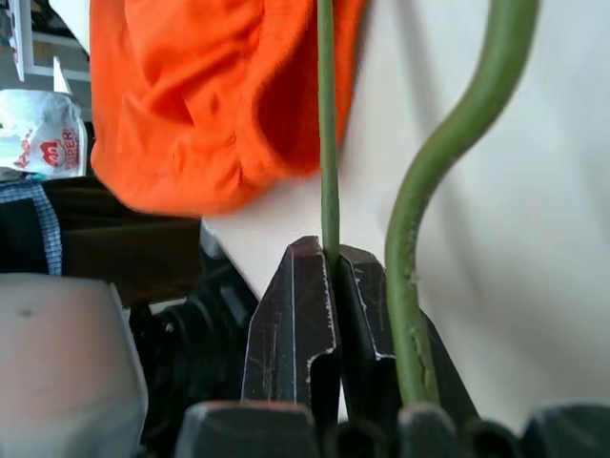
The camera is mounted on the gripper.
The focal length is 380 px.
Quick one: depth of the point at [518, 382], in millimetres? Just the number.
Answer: 113
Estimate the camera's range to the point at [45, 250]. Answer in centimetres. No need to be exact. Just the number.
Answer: 69
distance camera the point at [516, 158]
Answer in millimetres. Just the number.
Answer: 105
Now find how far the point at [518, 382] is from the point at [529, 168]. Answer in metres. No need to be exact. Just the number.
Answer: 0.06
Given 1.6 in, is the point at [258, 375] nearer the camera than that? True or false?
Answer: False
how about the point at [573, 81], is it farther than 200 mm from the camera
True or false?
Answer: False
